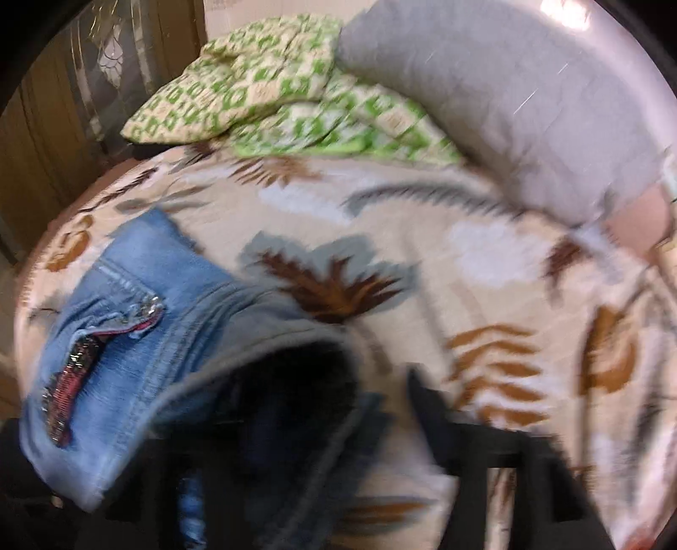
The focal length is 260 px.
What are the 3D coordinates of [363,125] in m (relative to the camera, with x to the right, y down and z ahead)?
(0.030, -0.248, 0.314)

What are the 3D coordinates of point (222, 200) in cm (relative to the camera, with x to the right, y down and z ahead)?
(-13.5, -10.8, 25.5)

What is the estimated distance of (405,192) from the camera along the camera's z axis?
0.854 feet

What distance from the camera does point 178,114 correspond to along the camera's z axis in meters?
0.322

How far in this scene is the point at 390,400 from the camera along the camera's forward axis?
143mm

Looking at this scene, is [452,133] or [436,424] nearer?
[436,424]

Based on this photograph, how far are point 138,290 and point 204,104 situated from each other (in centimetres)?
41.9

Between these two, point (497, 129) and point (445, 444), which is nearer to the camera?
point (445, 444)

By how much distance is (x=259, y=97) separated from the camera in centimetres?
27.8

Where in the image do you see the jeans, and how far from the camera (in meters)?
[123,350], 0.090 meters

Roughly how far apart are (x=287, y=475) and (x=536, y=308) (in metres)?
0.217

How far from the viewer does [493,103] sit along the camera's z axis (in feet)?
0.643

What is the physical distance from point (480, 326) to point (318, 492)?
0.493 ft

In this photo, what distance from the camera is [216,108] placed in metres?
0.292

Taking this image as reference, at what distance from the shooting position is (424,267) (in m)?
0.198

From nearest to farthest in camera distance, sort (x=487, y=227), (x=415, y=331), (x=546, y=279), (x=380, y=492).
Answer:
(x=380, y=492), (x=415, y=331), (x=546, y=279), (x=487, y=227)

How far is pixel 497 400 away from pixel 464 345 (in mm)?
45

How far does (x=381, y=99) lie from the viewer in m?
0.293
